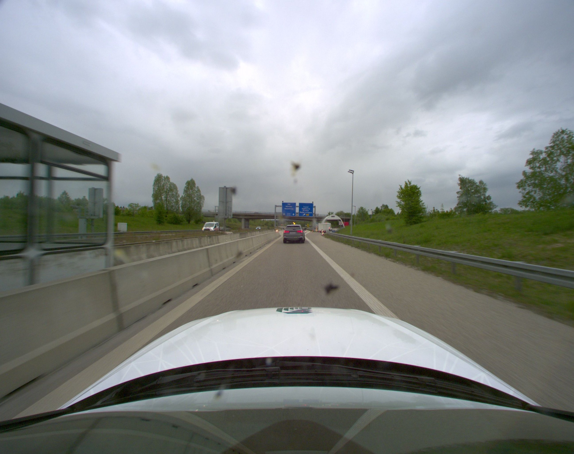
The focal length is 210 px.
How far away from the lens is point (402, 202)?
28307mm

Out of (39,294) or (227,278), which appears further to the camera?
(227,278)

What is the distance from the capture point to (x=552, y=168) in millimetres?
19723

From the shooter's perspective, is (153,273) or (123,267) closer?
(123,267)

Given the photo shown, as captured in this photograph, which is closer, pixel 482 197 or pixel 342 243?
pixel 342 243

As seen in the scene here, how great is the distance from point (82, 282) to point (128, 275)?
76 centimetres

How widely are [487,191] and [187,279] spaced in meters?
61.3

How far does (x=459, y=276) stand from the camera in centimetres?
629

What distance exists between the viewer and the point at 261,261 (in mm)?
9603

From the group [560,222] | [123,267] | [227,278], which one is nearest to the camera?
[123,267]

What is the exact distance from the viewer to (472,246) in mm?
11246

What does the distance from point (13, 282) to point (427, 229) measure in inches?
901

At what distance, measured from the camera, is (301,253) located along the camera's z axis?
487 inches

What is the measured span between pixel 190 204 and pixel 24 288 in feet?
228

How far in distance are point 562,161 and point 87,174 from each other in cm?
3178

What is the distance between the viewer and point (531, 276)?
14.0 ft

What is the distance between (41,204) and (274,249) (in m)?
12.3

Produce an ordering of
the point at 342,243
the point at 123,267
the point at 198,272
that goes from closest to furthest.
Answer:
the point at 123,267 < the point at 198,272 < the point at 342,243

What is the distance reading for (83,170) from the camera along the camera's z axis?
3219 mm

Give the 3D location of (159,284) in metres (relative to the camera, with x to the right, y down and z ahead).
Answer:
(-2.60, 1.15, 4.22)

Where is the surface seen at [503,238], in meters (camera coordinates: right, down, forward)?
(10.85, 0.65, 10.94)

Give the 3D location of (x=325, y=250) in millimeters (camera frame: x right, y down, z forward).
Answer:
(2174, 1567, 13680)

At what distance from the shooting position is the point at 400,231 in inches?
949
